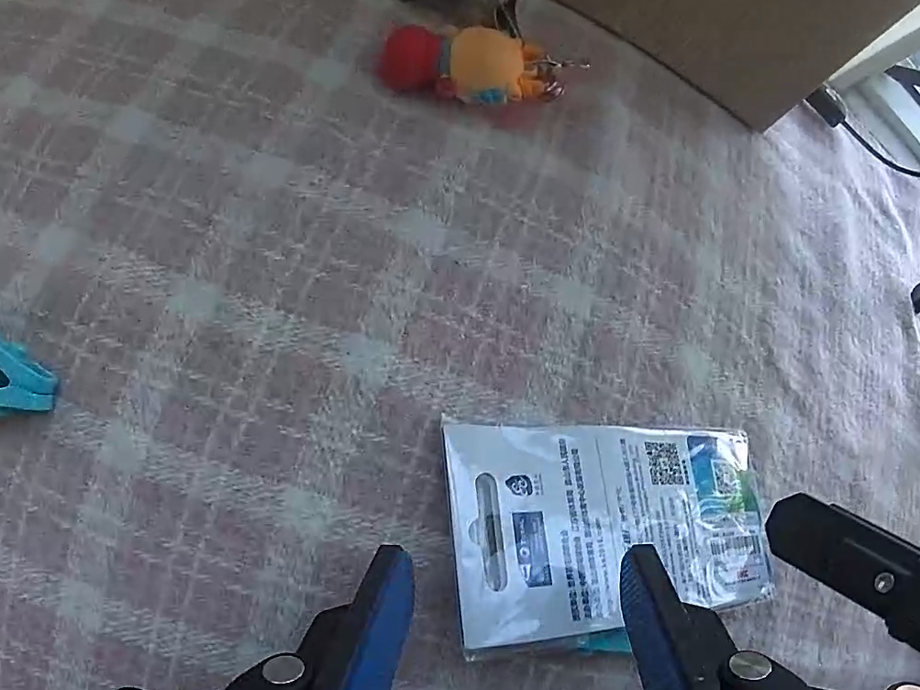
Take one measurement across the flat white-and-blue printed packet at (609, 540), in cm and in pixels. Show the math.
Actual size ~ 5.5 cm
Edge pixels: (604, 425), (613, 630)
Size in the image = sqrt((613 - 604)**2 + (630 - 425)**2) = 205 px
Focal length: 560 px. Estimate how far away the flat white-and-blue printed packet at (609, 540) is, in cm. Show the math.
Depth = focal length * actual size / size in the image = 560 * 5.5 / 205 = 15.0 cm
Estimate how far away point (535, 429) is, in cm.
14.6
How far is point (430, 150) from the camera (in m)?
0.150
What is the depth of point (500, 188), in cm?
15.8
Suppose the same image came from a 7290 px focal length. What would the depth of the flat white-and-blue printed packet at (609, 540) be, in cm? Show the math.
Depth = focal length * actual size / size in the image = 7290 * 5.5 / 205 = 195.6 cm
